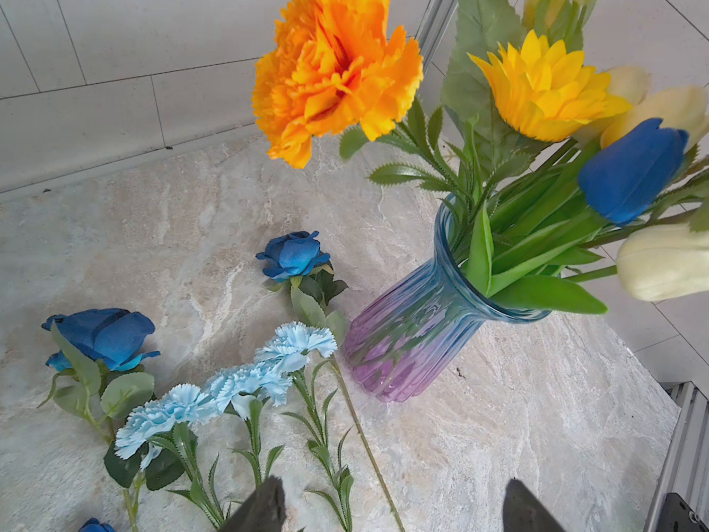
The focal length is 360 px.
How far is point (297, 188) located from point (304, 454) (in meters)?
0.299

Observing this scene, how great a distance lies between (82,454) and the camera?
29.6cm

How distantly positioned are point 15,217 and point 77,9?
18.2 centimetres

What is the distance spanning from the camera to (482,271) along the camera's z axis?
209 millimetres

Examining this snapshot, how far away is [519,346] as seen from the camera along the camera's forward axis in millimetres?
468

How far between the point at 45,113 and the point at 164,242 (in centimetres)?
14.9

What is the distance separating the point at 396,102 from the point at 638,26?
51.9 centimetres

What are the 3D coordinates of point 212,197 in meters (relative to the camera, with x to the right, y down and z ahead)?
(-0.161, -0.073, 0.441)

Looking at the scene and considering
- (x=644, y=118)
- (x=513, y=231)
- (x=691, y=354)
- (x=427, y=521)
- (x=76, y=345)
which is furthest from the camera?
(x=691, y=354)

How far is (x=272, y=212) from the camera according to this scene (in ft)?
1.490

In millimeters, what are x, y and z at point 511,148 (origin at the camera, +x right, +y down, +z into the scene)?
(86, -60, 187)

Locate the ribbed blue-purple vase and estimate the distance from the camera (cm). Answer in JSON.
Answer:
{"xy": [411, 337], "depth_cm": 29.5}

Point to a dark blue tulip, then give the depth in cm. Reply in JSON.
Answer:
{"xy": [631, 168], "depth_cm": 14.8}

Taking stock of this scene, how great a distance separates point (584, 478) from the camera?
1.310ft

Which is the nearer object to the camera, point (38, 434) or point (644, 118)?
point (644, 118)

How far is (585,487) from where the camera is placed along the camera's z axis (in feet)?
1.294

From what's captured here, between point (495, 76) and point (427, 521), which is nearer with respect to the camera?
point (495, 76)

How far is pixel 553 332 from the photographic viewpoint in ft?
1.636

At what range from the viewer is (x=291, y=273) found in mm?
379
